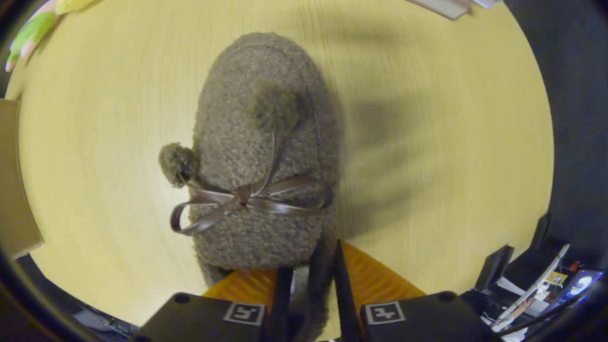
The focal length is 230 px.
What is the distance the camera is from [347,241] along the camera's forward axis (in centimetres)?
18.6

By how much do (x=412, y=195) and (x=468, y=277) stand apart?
0.616 feet

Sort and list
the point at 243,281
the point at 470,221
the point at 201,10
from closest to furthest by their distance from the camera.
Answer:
the point at 243,281, the point at 201,10, the point at 470,221

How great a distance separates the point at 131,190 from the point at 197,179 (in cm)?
12.4

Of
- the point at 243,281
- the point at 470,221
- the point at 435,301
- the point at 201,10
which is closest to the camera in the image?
the point at 435,301

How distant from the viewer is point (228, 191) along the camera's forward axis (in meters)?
0.094

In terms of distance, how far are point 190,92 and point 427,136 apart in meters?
0.212

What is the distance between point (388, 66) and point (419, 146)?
0.287 ft

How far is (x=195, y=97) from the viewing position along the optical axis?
0.160m

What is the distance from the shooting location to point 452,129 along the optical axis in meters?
0.188

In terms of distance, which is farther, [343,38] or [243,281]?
[343,38]

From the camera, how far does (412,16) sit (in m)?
0.166

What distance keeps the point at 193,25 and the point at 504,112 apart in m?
0.369

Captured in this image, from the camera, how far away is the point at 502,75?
0.188 m

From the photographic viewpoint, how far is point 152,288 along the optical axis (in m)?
0.162

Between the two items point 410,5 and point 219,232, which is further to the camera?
point 410,5

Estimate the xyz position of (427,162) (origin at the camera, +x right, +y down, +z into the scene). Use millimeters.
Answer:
(113, -8, 188)

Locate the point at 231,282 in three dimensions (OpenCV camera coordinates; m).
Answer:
(-0.036, 0.062, 0.093)

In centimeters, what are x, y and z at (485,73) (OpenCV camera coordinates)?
(21.9, -13.3, 18.4)

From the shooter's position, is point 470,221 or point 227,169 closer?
point 227,169

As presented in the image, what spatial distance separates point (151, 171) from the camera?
162mm

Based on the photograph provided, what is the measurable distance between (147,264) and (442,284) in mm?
325

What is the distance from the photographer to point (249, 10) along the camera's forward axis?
5.97 inches
